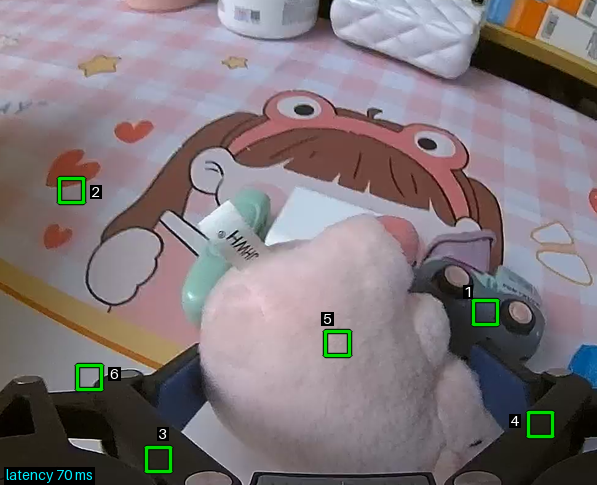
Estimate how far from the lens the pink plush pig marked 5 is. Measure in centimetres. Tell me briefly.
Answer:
The camera is 11.1 centimetres from the pink plush pig marked 5.
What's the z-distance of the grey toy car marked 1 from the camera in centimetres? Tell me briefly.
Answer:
The grey toy car marked 1 sits about 16.5 centimetres away.
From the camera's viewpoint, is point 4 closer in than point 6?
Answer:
yes
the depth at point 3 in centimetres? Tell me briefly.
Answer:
Point 3 sits about 6.7 centimetres away.
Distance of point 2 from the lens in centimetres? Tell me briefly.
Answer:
Point 2 sits about 23.1 centimetres away.
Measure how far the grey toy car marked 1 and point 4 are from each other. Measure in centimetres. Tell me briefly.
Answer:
Best guess: 9.8 centimetres.
